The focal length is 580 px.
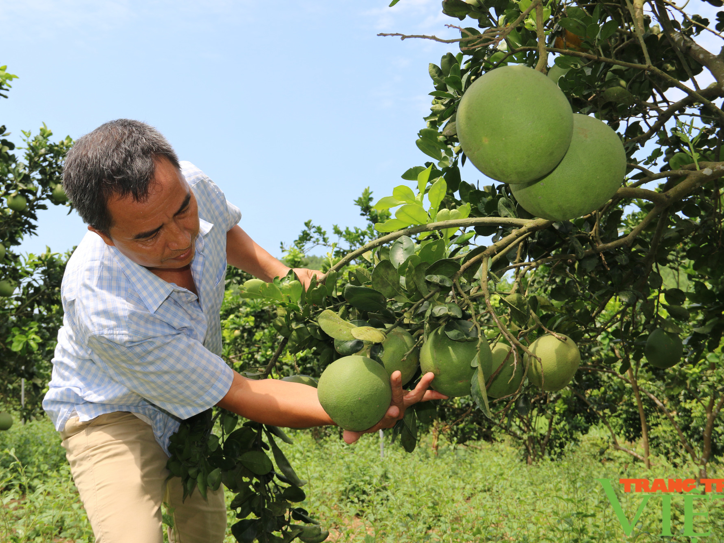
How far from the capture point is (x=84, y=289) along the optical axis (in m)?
1.63

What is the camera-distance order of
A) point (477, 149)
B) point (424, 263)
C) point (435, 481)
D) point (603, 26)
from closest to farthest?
point (477, 149) → point (424, 263) → point (603, 26) → point (435, 481)

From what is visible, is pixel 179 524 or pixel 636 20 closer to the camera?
pixel 636 20

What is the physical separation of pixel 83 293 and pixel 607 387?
5.94 m

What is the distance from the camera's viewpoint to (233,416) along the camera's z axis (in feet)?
5.88

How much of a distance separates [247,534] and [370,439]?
4.78m

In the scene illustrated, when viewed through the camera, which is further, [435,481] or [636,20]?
[435,481]

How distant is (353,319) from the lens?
53.6 inches

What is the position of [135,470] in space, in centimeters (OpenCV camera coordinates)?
(-69, 61, 175)

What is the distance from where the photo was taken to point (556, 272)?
205cm

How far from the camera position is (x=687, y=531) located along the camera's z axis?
308cm

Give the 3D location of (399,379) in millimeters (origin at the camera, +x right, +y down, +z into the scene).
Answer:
(77, 224, 1199)

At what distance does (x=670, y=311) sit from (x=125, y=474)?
2023 millimetres

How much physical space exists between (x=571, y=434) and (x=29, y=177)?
244 inches

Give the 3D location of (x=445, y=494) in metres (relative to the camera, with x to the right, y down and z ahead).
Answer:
(0.58, 1.55, 4.04)

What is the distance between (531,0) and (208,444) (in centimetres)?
150

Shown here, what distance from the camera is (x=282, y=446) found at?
578 cm

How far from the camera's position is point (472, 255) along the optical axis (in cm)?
145

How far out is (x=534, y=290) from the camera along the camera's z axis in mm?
4765

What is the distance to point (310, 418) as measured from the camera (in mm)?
1545

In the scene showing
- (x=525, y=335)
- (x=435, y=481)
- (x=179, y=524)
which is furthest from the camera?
(x=435, y=481)

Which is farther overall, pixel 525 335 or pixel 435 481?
pixel 435 481

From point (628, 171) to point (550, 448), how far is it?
5.34 meters
